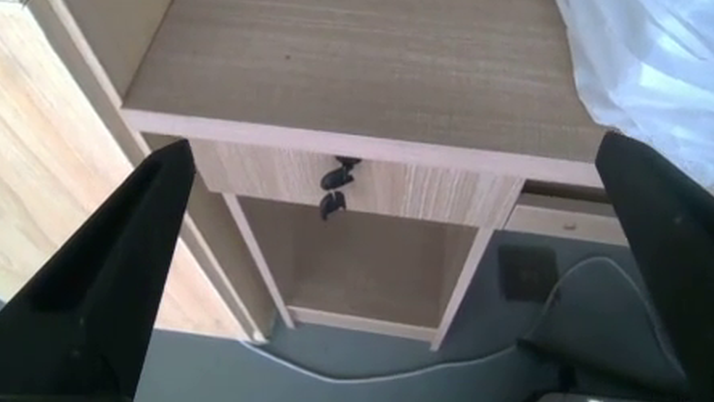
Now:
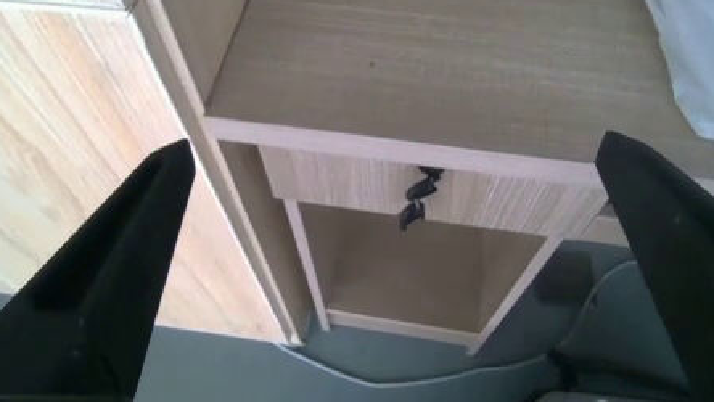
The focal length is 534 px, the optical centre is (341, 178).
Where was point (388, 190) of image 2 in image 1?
[311, 181]
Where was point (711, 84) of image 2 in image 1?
[601, 71]
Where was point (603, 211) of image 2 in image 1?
[522, 200]
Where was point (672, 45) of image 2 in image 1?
[574, 36]
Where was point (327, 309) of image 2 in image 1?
[288, 306]
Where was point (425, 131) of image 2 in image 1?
[332, 120]
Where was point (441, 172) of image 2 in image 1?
[357, 162]
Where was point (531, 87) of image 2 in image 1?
[440, 78]
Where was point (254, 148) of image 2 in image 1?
[187, 142]
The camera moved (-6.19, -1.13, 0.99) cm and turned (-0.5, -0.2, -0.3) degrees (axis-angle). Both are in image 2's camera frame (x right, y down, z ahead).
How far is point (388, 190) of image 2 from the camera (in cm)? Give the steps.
In image 1: (311, 181)
Lens distortion: small
Without the rotation = (311, 181) rotated by (0.5, 0.2, 0.3) degrees = (313, 176)
Shift in x = 313 - 388 = -75 px
Pixels from centre = 313 - 341 = -28 px
Depth = (focal length * move right - pixels from centre * move ahead) / shift = (534 * (-6.19) - (-28) * 0.99) / (-75) = (-3305.46 - (-27.72)) / (-75) = -3277.74 / (-75) = 43.7 cm
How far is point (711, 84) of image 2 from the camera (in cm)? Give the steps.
In image 1: (601, 71)
Lens distortion: small
Without the rotation = (601, 71) rotated by (0.5, 0.2, 0.3) degrees = (604, 67)
Shift in x = 604 - 711 = -107 px
Pixels from centre = 604 - 341 = 263 px
Depth = (focal length * move right - pixels from centre * move ahead) / shift = (534 * (-6.19) - 263 * 0.99) / (-107) = (-3305.46 - 260.37) / (-107) = -3565.83 / (-107) = 33.3 cm
